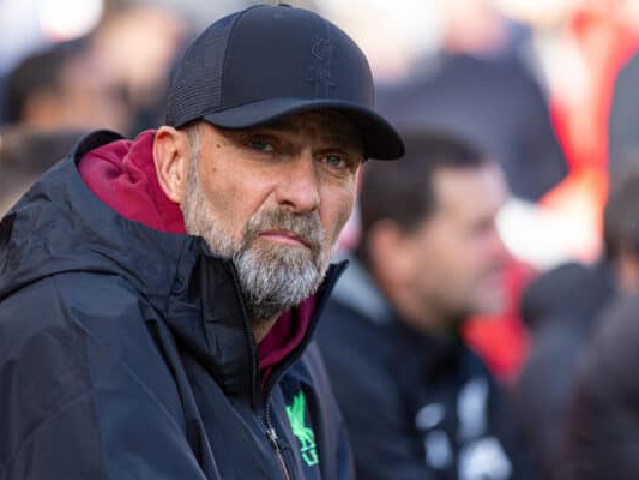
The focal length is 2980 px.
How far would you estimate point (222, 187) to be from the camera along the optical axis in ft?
19.0

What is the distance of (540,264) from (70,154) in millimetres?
10632

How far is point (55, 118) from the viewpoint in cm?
1278

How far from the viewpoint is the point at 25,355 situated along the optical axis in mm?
5066

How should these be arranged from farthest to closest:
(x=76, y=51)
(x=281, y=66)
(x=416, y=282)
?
(x=76, y=51), (x=416, y=282), (x=281, y=66)

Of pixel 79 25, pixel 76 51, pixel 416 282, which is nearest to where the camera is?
pixel 416 282

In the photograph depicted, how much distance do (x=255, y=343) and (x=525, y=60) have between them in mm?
14370

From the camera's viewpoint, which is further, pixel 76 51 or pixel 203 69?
pixel 76 51

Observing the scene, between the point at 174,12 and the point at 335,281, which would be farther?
the point at 174,12

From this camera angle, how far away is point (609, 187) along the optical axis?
13.2 m

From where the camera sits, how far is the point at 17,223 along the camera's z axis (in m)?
5.49

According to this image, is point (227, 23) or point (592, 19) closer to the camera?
point (227, 23)

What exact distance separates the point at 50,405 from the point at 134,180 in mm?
998

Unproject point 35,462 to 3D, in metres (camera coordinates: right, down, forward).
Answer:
(-0.47, 0.37, 4.90)

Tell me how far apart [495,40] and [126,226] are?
14.4 m

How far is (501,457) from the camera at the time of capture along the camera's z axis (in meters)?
10.4

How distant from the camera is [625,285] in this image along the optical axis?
519 inches

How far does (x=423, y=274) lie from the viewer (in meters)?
10.8

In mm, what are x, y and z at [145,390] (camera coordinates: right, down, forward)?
(-299, 259, 5128)

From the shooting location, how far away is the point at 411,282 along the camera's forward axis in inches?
424

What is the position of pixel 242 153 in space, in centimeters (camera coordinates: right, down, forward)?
(-15, -17, 575)

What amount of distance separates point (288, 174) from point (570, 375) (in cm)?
748

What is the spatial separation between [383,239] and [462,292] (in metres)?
0.35
